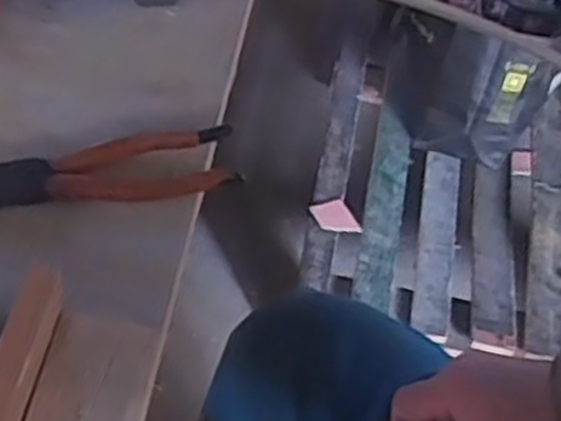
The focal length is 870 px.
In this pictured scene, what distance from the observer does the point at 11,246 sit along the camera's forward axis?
526 millimetres

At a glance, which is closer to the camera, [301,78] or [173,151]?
[173,151]

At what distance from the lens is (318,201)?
1.23 m

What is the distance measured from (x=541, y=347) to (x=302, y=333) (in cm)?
55.8

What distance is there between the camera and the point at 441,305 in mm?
1144

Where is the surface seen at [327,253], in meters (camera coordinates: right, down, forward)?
(0.063, 0.058, 1.174)

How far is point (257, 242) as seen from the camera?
1325mm

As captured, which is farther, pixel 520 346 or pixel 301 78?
pixel 301 78

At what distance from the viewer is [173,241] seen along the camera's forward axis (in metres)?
0.57

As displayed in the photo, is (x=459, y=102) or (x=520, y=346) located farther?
(x=459, y=102)

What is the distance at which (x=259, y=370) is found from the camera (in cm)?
66.8

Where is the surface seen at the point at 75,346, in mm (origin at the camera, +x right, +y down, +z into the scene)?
(-117, 78, 492)

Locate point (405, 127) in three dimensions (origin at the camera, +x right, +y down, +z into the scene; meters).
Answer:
(0.186, -0.124, 1.315)

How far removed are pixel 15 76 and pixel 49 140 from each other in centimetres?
7.4

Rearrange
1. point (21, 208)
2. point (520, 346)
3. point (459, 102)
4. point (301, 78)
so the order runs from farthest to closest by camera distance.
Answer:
point (301, 78) → point (459, 102) → point (520, 346) → point (21, 208)

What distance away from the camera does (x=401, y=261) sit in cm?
133.9

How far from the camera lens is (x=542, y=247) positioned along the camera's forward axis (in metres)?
1.22

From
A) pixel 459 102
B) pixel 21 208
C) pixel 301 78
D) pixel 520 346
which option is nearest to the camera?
pixel 21 208

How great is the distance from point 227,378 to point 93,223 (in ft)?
0.64

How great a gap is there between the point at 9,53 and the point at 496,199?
82.5 centimetres

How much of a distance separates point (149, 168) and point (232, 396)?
20.4cm

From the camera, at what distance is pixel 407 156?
4.233ft

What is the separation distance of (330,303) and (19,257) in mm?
260
